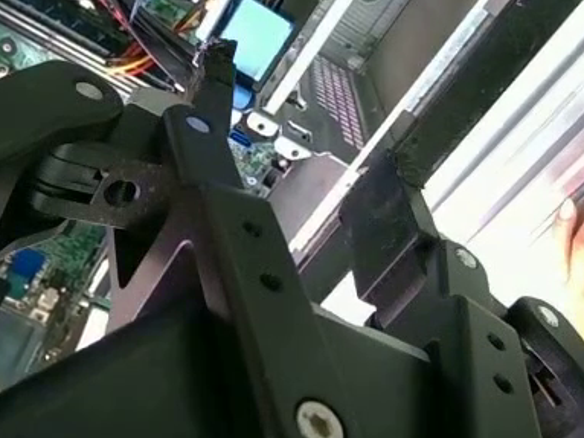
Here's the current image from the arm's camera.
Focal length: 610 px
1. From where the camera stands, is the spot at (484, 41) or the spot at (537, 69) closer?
the spot at (484, 41)
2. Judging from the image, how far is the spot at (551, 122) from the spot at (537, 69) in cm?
around 4.1 cm
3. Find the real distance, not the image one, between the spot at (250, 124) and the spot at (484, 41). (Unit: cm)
around 9.2 cm
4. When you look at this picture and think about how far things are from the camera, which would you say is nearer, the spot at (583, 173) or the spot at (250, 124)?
the spot at (250, 124)
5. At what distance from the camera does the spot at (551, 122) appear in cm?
around 41.4 cm
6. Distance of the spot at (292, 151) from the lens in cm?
around 24.8 cm
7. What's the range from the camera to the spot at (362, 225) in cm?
around 14.5 cm
